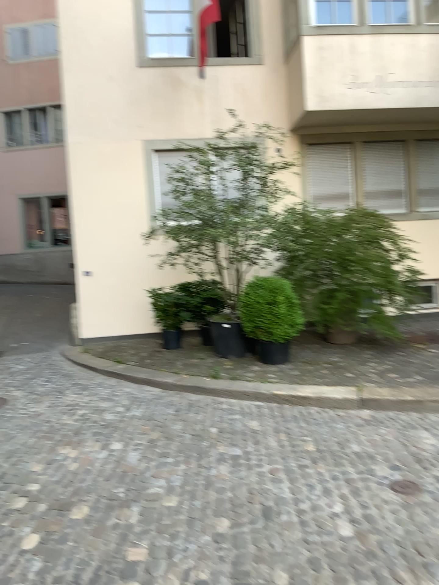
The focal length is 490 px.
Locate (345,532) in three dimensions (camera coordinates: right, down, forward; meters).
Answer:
(0.64, 1.23, 2.50)

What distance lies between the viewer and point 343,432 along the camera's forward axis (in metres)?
3.91

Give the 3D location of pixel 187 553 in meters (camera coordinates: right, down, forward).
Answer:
(-0.16, 1.29, 2.41)

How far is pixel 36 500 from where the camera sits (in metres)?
3.01

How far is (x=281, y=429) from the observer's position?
4008 millimetres

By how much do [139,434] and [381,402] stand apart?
2.26 m

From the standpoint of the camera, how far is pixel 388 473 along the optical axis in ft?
10.3

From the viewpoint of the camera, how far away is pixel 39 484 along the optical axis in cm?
322

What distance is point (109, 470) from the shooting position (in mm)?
3365

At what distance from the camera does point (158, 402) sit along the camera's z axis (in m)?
4.89

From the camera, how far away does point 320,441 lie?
3.73 m

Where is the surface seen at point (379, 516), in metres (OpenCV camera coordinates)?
(0.86, 1.22, 2.63)

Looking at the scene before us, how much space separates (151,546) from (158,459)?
41.1 inches

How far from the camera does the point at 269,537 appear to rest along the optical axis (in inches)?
98.4
